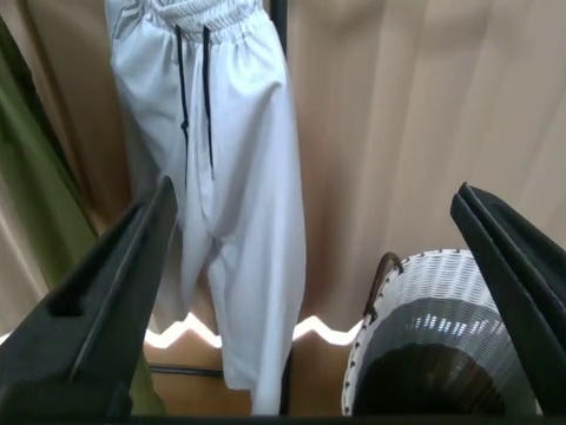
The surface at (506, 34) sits 64 centimetres from the camera.
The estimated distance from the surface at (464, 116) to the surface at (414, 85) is 13 centimetres.
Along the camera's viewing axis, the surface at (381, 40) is 62 centimetres out.
